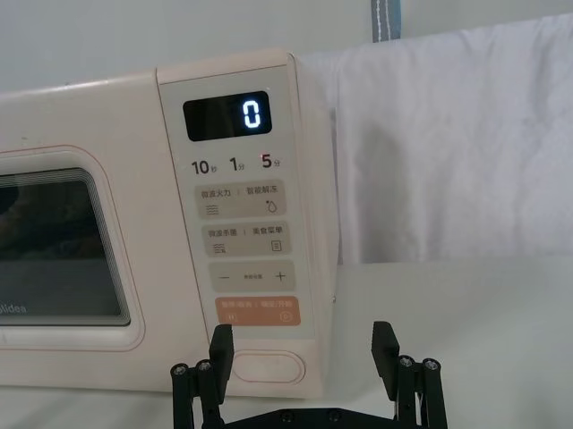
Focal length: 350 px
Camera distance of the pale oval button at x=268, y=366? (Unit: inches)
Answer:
~10.0 in
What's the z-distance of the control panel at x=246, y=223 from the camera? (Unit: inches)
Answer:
~8.8 in
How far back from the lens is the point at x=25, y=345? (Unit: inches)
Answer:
~11.4 in
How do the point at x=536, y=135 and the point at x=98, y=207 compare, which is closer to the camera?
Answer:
the point at x=98, y=207
